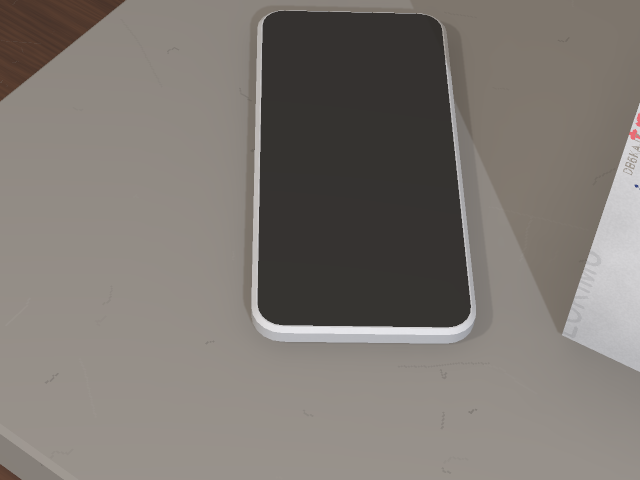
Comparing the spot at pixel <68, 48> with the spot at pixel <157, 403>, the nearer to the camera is the spot at pixel <157, 403>.
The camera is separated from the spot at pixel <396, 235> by 17.7 inches.
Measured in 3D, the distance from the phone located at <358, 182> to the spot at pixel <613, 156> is 3.9 inches.
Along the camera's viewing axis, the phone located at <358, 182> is 18.3 inches out.
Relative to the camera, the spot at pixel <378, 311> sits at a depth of 16.9 inches.
